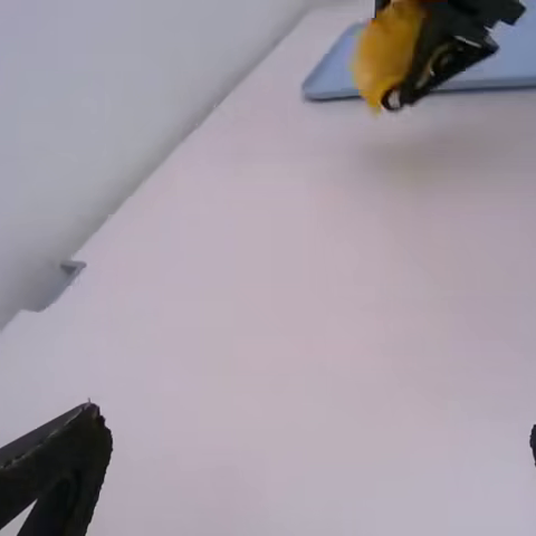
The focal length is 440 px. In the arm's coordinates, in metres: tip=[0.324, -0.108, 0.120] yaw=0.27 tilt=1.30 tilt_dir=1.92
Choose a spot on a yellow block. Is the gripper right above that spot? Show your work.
Yellow block: at (384, 57)
Where the gripper would land: below the image
Offset right in the image ≈ 0.051 m
Offset up in the image ≈ 0.325 m
Image right, in the arm's axes = (cos(yaw), sin(yaw)) = (cos(0.27), sin(0.27)) = (0.964, 0.267)
Image up, in the arm's axes = (-sin(yaw), cos(yaw)) = (-0.267, 0.964)
Move = offset right × image right + offset up × image up = 0.051 × (0.964, 0.267) + 0.325 × (-0.267, 0.964) = (-0.038, 0.327) m
New position = tip + move = (0.324, -0.108) + (-0.038, 0.327) = (0.286, 0.219) m
Distance to move = √((-0.038)² + 0.327²) = 0.329 m
Lined up (within 0.02 m)? 0.329 ≥ 0.02, so no
